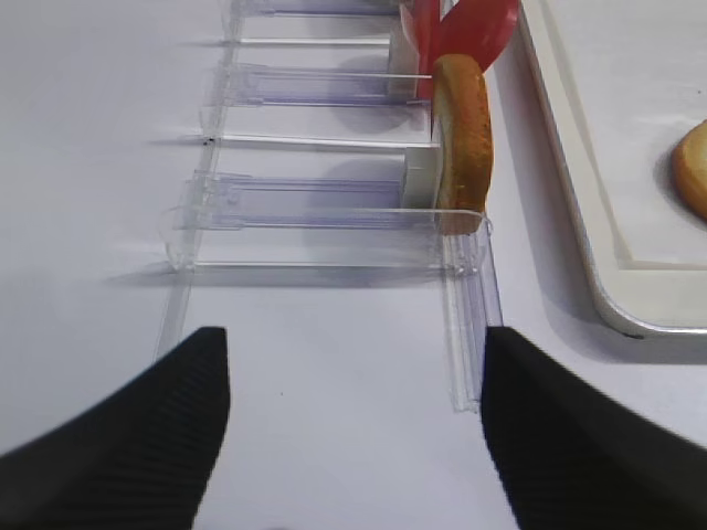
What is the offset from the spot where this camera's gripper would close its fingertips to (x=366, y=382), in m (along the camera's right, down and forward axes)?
(0.005, 0.047, 0.161)

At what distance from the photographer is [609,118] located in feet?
1.29

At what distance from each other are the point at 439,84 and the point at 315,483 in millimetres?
208

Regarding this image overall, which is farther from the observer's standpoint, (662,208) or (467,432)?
(662,208)

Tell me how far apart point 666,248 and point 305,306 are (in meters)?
0.22

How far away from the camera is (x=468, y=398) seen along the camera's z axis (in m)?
0.28

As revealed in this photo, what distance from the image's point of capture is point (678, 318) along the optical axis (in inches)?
12.05

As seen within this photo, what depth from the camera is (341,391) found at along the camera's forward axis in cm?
27.9

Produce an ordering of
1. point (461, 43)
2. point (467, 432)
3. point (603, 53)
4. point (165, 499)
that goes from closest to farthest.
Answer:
1. point (165, 499)
2. point (467, 432)
3. point (461, 43)
4. point (603, 53)

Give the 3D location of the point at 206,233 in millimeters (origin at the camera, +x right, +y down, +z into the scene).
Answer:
(-91, -4, 333)

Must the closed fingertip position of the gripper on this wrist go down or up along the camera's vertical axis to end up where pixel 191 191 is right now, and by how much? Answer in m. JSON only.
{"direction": "up", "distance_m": 0.059}

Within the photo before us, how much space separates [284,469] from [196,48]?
327 mm

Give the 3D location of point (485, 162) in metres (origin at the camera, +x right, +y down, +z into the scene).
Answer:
(0.063, -0.037, 0.262)

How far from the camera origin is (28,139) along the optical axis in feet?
1.23

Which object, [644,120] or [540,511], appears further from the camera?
[644,120]

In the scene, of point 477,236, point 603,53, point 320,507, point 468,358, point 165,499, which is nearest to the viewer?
point 165,499

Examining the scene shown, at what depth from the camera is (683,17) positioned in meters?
0.46

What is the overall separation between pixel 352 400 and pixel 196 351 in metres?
0.19

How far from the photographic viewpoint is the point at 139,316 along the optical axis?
0.988 feet

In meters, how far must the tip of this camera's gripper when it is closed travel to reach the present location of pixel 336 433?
0.16

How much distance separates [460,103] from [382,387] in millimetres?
149

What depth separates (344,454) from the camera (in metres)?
0.26

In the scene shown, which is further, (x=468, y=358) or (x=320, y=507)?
(x=468, y=358)

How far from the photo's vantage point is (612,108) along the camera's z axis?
1.305 ft

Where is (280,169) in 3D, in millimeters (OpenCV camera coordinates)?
(-50, -47, 364)

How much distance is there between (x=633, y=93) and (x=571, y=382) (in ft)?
1.26

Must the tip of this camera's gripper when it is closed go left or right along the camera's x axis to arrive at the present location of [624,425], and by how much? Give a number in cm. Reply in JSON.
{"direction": "right", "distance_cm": 3.7}
